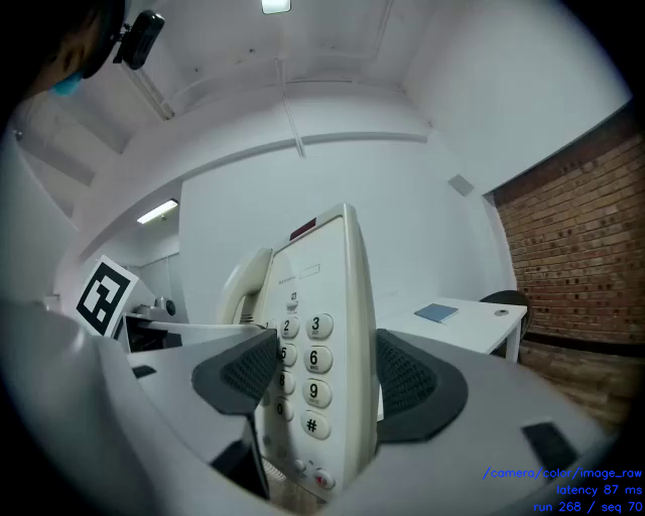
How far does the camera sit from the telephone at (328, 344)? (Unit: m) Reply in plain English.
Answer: The telephone at (328, 344) is at a depth of 0.077 m.
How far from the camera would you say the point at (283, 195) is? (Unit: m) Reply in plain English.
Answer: From the lens, the point at (283, 195) is about 0.958 m away.
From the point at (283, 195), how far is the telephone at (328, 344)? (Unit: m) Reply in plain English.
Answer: Measured in 3D, the distance from the point at (283, 195) to the telephone at (328, 344) is 1.033 m.
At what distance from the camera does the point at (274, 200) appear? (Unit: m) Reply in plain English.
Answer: The point at (274, 200) sits 0.948 m from the camera.
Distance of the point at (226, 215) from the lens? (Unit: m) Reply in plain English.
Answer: Measured from the camera, the point at (226, 215) is 0.913 m away.
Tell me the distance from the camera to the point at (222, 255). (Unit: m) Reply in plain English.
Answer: Along the camera's viewing axis, the point at (222, 255) is 0.874 m out.
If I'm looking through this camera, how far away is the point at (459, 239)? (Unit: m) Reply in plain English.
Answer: The range from the camera to the point at (459, 239) is 1.017 m.
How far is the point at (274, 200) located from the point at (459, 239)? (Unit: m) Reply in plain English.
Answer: A string stretched from the point at (274, 200) to the point at (459, 239) would measure 1.466 m.
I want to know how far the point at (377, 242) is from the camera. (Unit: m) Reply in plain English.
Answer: The point at (377, 242) lies at roughly 0.955 m from the camera.
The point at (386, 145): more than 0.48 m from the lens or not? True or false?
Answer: True.
